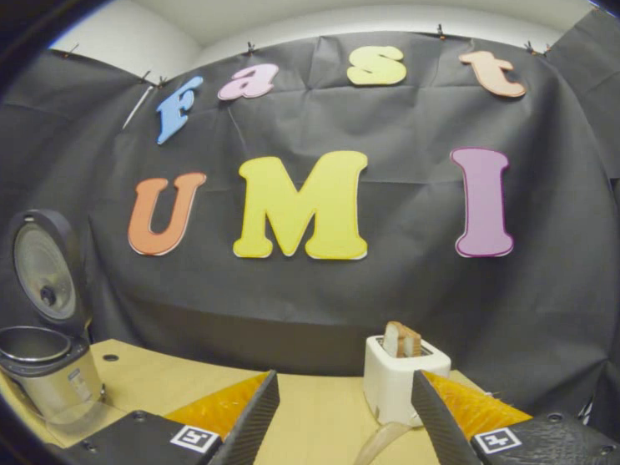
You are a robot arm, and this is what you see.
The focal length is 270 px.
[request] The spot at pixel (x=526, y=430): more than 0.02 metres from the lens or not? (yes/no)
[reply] Yes.
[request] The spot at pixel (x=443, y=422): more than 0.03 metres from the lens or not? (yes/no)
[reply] Yes.
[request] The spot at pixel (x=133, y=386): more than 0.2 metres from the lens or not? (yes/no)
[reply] Yes.
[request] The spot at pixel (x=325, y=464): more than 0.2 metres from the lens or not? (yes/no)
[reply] Yes.
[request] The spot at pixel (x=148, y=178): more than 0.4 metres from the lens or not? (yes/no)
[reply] Yes.
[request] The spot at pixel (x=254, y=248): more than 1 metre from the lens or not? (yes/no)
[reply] No.
